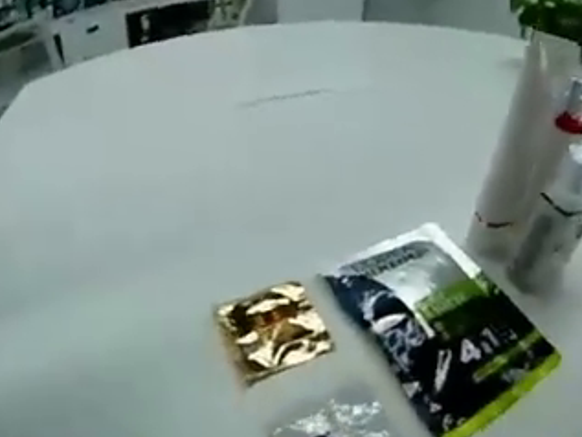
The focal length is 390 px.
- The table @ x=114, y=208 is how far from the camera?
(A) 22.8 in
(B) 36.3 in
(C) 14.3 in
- C
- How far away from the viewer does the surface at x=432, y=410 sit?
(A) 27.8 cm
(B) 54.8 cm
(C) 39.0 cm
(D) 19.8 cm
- D
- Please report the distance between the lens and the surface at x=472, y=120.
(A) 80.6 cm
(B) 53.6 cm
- B
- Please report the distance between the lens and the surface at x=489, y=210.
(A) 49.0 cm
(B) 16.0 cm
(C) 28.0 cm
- C
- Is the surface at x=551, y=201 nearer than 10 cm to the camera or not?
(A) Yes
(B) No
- B
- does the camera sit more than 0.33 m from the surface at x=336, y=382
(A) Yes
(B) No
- B
